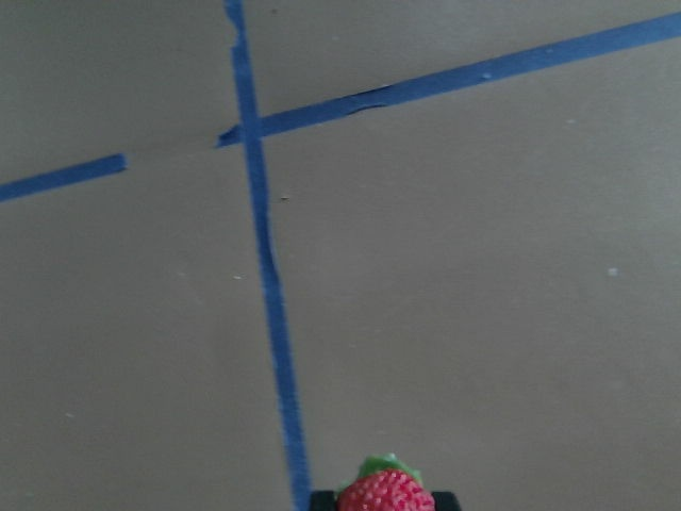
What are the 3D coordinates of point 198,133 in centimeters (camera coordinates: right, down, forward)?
(-7.3, -6.2, 25.2)

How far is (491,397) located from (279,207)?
128mm

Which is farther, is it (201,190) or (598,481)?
(201,190)

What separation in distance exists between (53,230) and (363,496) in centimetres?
22.6

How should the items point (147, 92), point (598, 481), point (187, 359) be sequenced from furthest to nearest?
point (147, 92) > point (187, 359) > point (598, 481)

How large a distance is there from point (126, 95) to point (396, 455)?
0.23m

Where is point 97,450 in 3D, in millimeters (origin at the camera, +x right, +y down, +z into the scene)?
(-124, 100, 249)

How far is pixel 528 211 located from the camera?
0.21m

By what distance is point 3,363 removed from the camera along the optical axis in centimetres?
26.7

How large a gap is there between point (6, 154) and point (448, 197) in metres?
0.25

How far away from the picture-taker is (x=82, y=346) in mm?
257

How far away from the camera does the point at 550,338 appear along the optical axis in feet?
0.67

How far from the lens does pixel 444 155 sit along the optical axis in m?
0.22

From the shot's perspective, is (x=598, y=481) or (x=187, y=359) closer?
(x=598, y=481)

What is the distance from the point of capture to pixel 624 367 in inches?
7.74

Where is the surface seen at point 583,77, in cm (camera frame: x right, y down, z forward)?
(10.4, -7.6, 21.1)

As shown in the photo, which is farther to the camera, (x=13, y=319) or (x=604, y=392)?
(x=13, y=319)

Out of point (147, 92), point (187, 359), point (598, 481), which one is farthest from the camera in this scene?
point (147, 92)

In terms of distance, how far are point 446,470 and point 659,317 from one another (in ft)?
0.35

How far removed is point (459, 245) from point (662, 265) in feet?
0.26

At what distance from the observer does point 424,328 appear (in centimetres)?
21.6

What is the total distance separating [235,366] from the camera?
0.771ft

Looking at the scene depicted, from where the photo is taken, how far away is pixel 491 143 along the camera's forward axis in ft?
0.71
